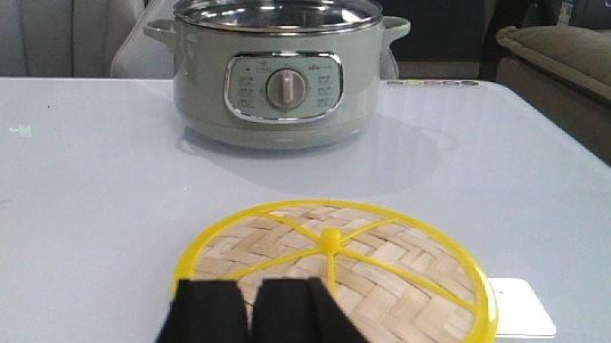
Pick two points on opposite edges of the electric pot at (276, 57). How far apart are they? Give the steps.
Physical span ≈ 25.8 cm
Edge pixels: (176, 5), (370, 113)
Span in pixels = sqrt((370 - 176)^2 + (113 - 5)^2) = 222 px
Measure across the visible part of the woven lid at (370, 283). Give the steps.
Physical span ≈ 21.0 cm
Edge pixels: (228, 218), (493, 340)
Span in pixels = sqrt((493 - 228)^2 + (340 - 218)^2) = 292 px
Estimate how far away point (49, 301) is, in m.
0.398
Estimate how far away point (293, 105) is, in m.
0.561
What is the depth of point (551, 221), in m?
0.497
